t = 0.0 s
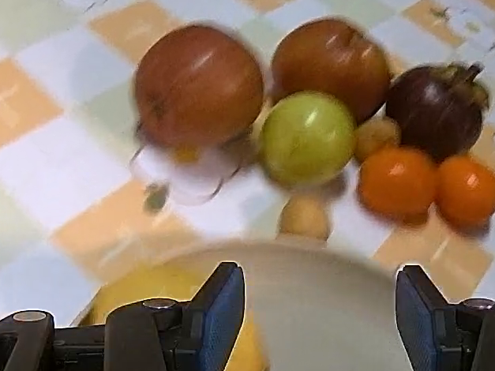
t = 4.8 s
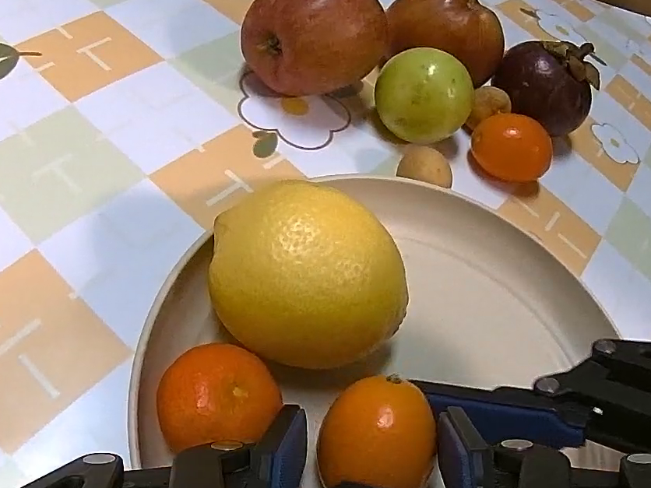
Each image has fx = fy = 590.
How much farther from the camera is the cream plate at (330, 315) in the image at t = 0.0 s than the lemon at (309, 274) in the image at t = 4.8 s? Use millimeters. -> 94 mm
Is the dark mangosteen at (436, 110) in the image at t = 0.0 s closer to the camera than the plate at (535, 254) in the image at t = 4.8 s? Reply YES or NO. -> NO
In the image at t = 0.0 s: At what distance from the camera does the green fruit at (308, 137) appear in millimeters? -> 284 mm
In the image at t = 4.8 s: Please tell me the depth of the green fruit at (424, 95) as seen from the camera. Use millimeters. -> 254 mm
